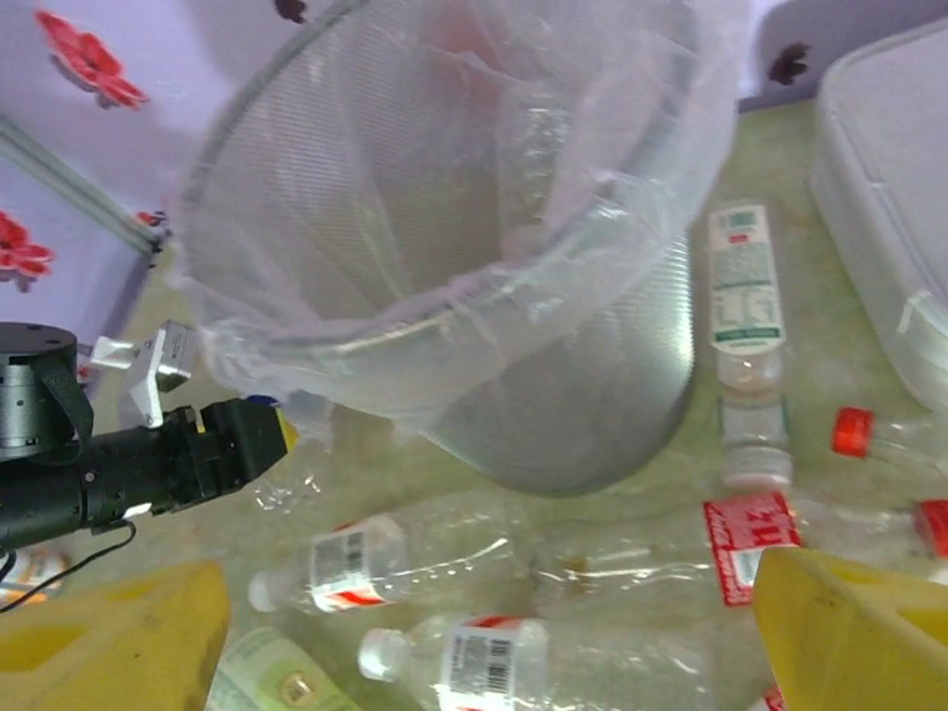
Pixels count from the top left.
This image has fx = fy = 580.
What is the vector from the point where the gripper's fingertips close together to the red-white label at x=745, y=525? Camera axes: x right, y up, z forward. Unit: inches. Answer: (5.9, -2.3, 9.2)
